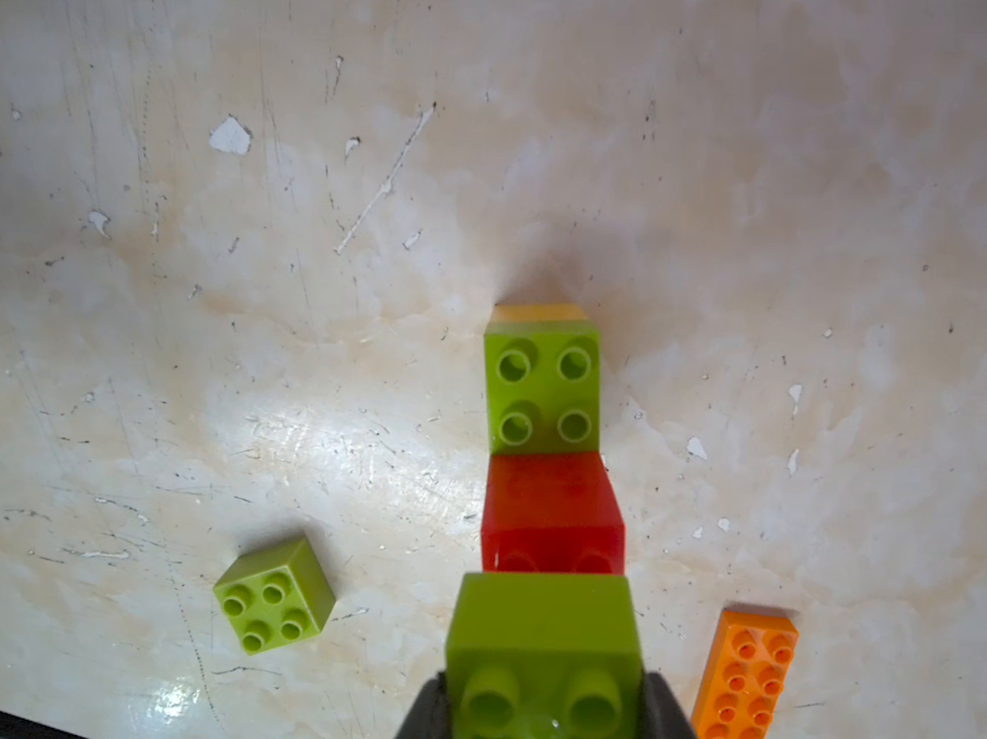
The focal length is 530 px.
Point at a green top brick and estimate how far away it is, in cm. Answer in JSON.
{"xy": [537, 356], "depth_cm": 14.3}
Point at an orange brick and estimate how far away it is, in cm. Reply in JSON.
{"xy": [753, 651], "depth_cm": 22.9}
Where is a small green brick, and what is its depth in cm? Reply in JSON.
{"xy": [275, 595], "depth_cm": 20.4}
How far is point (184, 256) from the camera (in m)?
0.19
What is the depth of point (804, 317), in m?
0.20
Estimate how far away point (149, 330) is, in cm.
19.6
